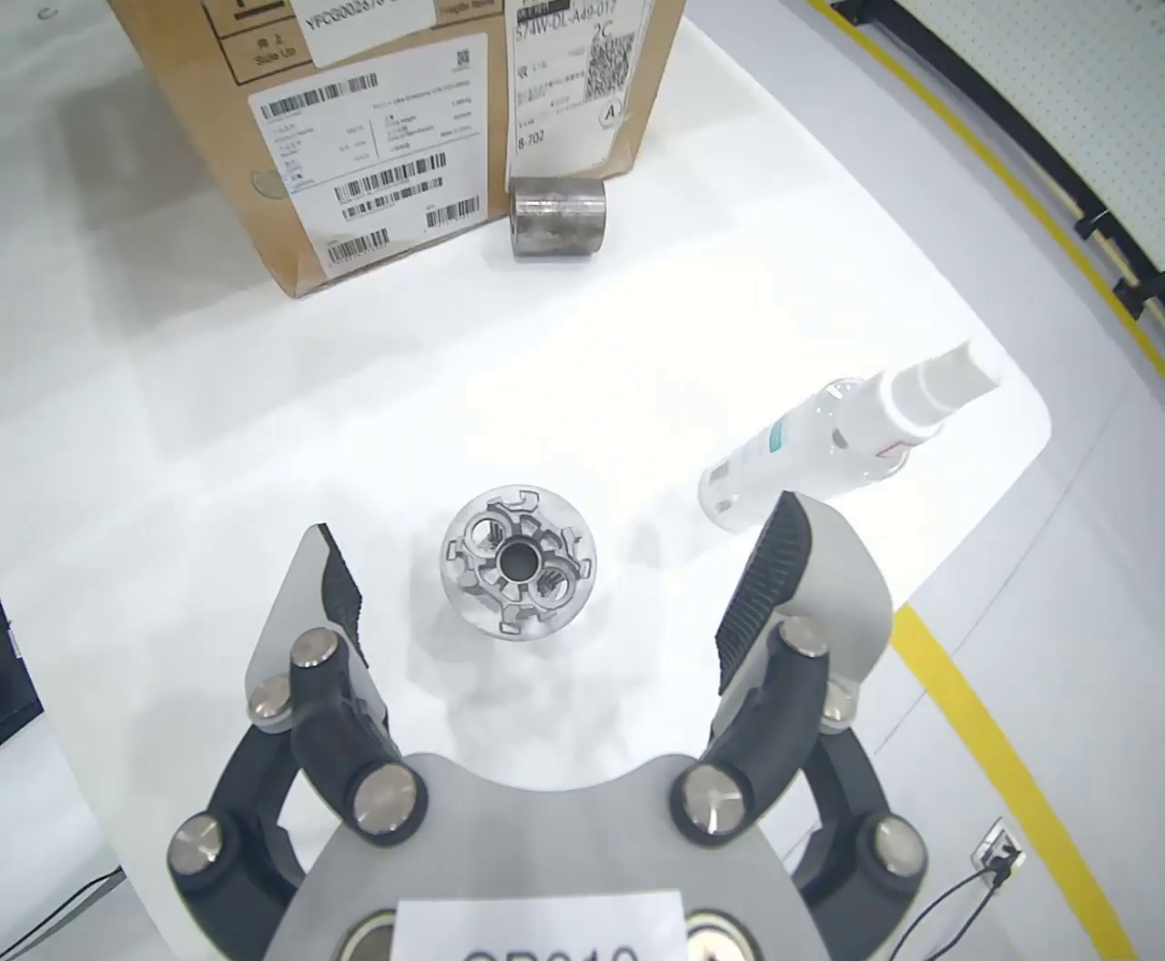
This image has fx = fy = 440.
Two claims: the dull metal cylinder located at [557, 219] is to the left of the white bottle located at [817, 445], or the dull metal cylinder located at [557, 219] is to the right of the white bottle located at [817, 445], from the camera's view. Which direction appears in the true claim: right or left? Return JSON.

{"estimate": "left"}

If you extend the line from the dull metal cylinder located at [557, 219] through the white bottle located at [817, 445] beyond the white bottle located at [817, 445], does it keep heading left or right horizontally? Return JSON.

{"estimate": "right"}

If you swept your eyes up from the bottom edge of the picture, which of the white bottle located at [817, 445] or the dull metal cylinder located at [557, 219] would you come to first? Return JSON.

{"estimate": "the white bottle"}

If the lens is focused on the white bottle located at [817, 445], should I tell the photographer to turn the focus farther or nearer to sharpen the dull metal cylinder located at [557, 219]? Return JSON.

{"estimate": "farther"}

